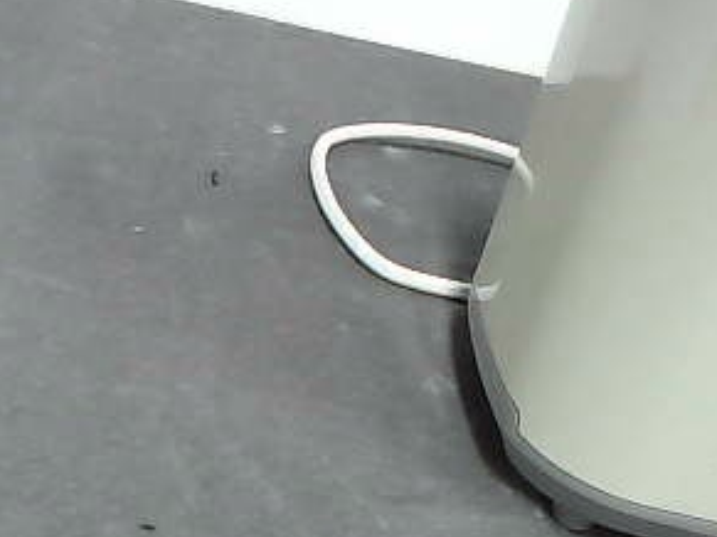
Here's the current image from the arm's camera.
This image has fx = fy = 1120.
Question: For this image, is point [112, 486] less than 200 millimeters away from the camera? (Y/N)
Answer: N

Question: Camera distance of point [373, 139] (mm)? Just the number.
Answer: 603

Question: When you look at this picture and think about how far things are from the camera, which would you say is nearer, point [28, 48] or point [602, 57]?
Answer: point [602, 57]

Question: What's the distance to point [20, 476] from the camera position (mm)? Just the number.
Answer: 310

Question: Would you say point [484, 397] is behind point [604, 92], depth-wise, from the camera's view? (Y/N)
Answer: Y

